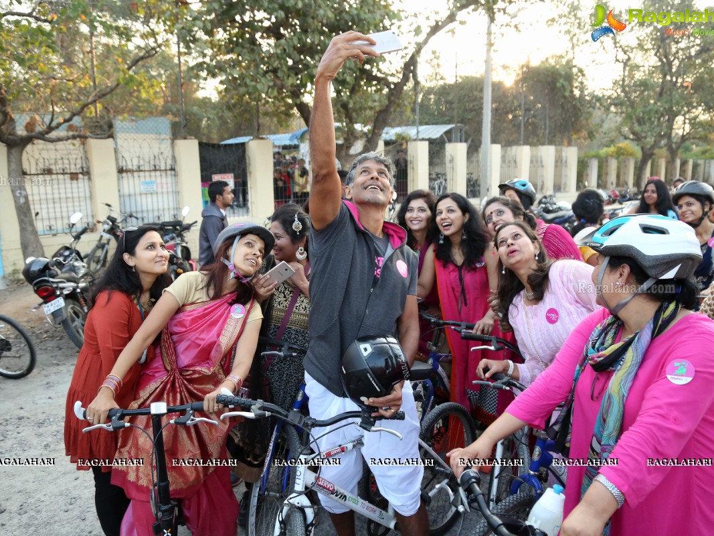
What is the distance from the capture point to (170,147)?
10233 millimetres

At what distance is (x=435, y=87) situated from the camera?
26064 mm

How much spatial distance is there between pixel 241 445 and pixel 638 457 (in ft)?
7.03

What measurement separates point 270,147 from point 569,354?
10012 mm

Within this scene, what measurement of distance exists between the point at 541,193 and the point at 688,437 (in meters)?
19.2

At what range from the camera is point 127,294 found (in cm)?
257

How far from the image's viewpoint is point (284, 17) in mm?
8381

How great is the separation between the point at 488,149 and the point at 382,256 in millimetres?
11250

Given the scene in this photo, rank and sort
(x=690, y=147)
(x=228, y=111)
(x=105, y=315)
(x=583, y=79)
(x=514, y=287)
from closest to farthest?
(x=105, y=315), (x=514, y=287), (x=228, y=111), (x=583, y=79), (x=690, y=147)

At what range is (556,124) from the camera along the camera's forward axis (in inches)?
940

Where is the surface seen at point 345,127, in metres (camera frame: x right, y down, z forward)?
(-0.21, -2.61, 9.90)

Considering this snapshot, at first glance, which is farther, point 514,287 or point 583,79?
point 583,79

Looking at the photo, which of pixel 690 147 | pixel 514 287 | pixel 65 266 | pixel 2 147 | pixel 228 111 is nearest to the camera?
pixel 514 287

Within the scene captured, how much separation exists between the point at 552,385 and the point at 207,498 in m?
1.76

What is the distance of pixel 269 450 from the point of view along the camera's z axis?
8.46 ft

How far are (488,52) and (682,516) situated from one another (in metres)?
10.8

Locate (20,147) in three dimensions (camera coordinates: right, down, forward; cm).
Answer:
(-524, -188, 821)

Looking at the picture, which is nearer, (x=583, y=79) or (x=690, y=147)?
(x=583, y=79)

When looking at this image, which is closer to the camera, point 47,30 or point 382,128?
point 47,30

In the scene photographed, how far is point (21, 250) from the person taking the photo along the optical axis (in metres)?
8.67

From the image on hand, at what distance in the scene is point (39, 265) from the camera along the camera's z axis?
17.9 ft

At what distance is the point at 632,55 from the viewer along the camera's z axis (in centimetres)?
1995

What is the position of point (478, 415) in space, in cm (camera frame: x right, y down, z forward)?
(85, 103, 373)
